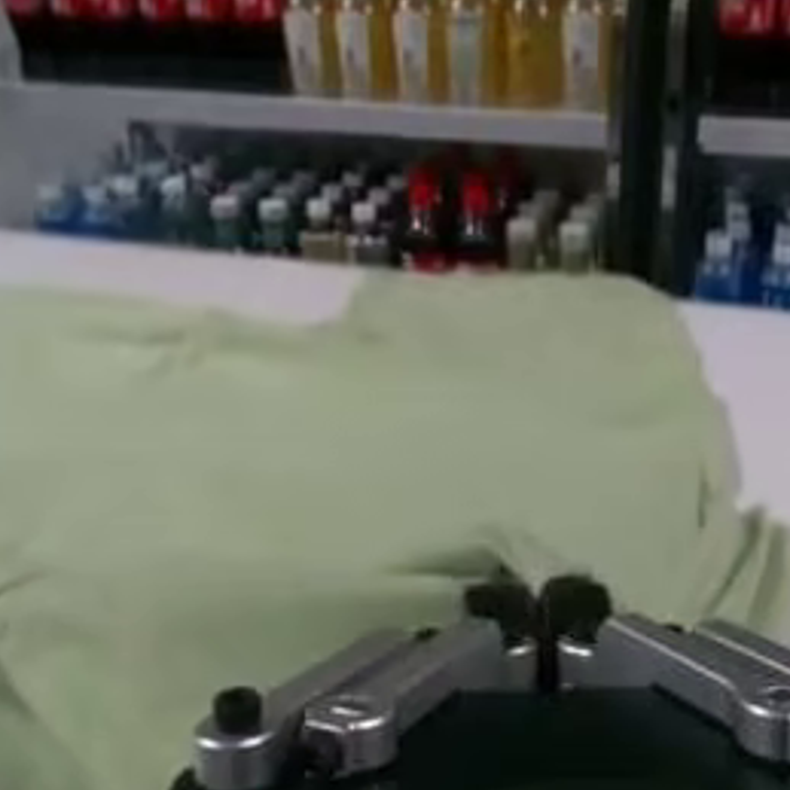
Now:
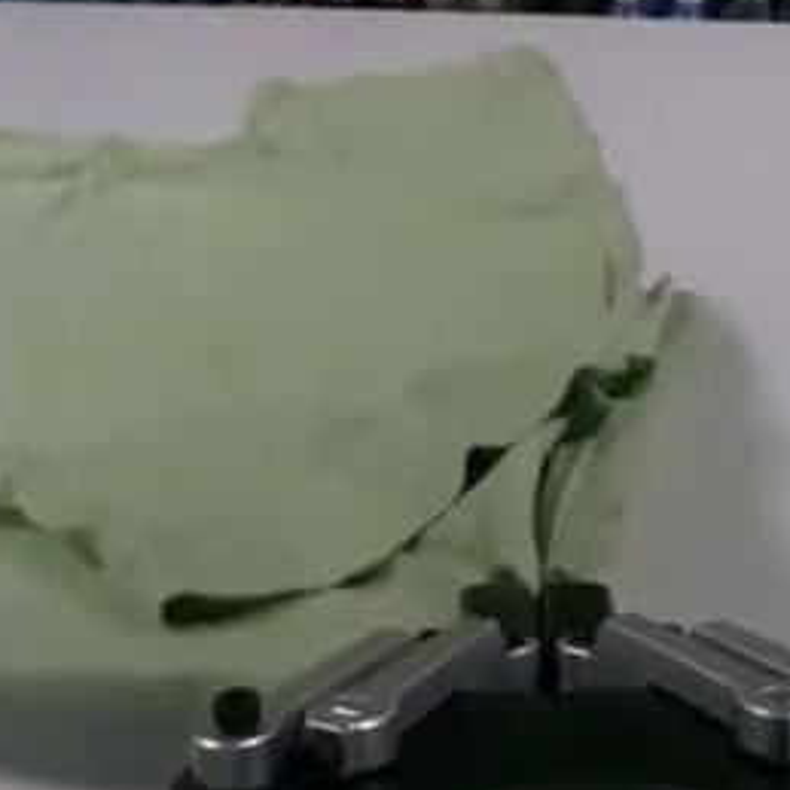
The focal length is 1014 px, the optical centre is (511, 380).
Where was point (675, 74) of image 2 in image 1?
[768, 381]
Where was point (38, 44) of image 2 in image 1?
[40, 284]
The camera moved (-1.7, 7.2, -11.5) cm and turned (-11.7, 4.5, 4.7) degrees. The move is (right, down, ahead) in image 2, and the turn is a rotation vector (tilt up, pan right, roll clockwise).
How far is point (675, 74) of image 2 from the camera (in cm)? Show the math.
Match in image 1: (768, 381)
Lens distortion: small
Without the rotation = (768, 381) rotated by (11.7, -4.5, -4.7) degrees = (680, 155)
Shift in y = 155 − 74 = 81 px
Pixels from centre = 155 − 380 = -225 px
Depth = (focal length × move down − pixels from centre × move ahead) ÷ shift = (1014 × 7.2 − (-225) × (-11.5)) ÷ 81 = (7300.8 − 2587.5) ÷ 81 = 4713.3 ÷ 81 = 58.2 cm
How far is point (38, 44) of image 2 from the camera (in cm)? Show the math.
Match in image 1: (40, 284)
Lens distortion: small
Without the rotation = (40, 284) rotated by (11.7, -4.5, -4.7) degrees = (-97, 106)
Shift in x = -97 − 38 = -135 px
Pixels from centre = -97 − 511 = -608 px
Depth = (focal length × move right − pixels from centre × move ahead) ÷ shift = (1014 × (-1.7) − (-608) × (-11.5)) ÷ (-135) = (-1723.8 − 6992) ÷ (-135) = -8715.8 ÷ (-135) = 64.6 cm
